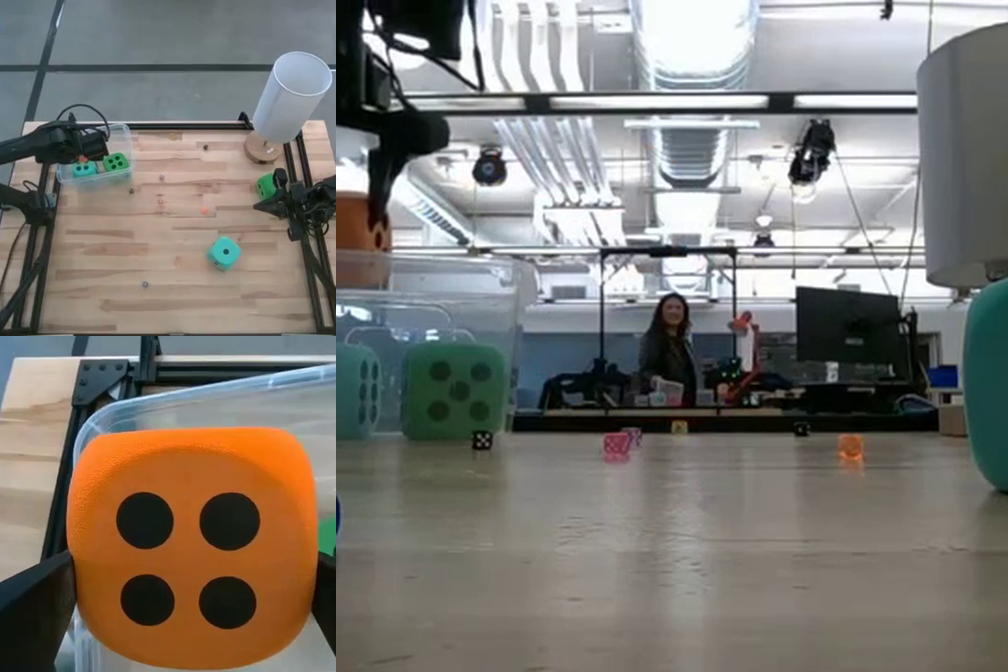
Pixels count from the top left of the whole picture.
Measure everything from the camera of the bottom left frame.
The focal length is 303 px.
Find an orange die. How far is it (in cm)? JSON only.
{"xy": [191, 546], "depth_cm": 8.8}
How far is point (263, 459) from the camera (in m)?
0.083
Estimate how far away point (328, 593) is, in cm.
8.9
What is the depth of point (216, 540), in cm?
8.7
